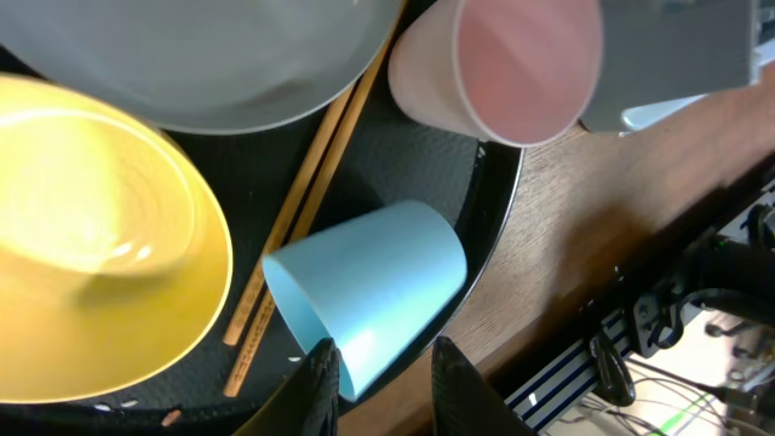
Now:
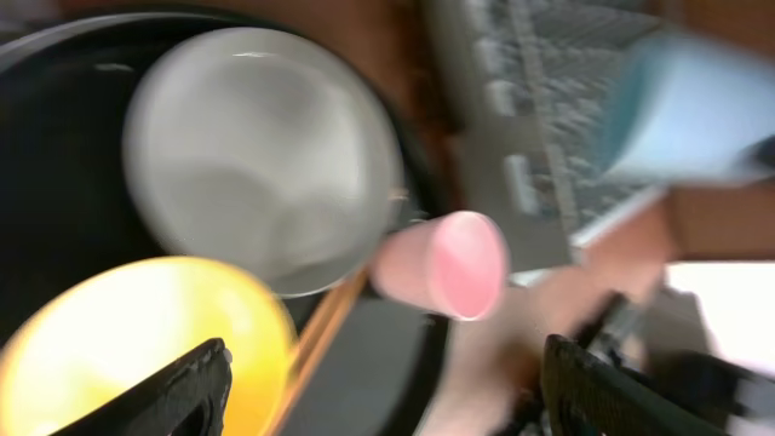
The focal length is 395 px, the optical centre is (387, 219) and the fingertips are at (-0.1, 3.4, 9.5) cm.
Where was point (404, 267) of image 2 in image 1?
[423, 64]
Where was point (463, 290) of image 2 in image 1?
[512, 98]
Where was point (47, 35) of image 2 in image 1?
out of view
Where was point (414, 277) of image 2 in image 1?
[440, 82]
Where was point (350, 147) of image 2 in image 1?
out of view
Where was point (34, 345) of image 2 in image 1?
out of view
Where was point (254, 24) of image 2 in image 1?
out of view
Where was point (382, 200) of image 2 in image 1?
out of view
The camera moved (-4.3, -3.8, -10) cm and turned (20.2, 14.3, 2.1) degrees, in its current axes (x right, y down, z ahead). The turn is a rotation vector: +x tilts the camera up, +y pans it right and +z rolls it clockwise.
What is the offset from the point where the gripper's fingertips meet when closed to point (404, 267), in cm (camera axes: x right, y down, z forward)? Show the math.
Match in image 1: (423, 64)
Lens distortion: small
Without the rotation = (423, 64) rotated by (-20.2, -14.3, -2.1) degrees = (321, 211)
Parallax in x = 321 − 404 = -83 px
Pixels from centre = 321 − 387 = -66 px
Depth = (focal length × move right − pixels from centre × move ahead) / parallax = (395 × (-4.3) − (-66) × (-10)) / (-83) = (-1698.5 − 660) / (-83) = -2358.5 / (-83) = 28.4 cm
Right of the camera = (x − centre x) × depth / focal length = (404 − 387) × 28.4 / 395 = 1.2 cm
Down from the camera = (y − centre y) × depth / focal length = (267 − 219) × 28.4 / 395 = 3.5 cm
Offset = (right, down, depth) − fingertips = (1.2, 3.5, 28.4) − (-0.1, 3.4, 9.5) = (1.3, 0.1, 18.9) cm
If I closed now, would that point be between the fingertips? no
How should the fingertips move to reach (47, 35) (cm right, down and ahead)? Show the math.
Match in image 1: out of view, so can't triangulate
Estimated depth ≈ 20.7 cm
Right of the camera ≈ -18.0 cm
Down from the camera ≈ -9.8 cm
Offset = (right, down, depth) − fingertips = (-18.0, -9.8, 20.7) − (-0.1, 3.4, 9.5) = (-17.9, -13.2, 11.2) cm
If I closed now, would that point be between the fingertips? no
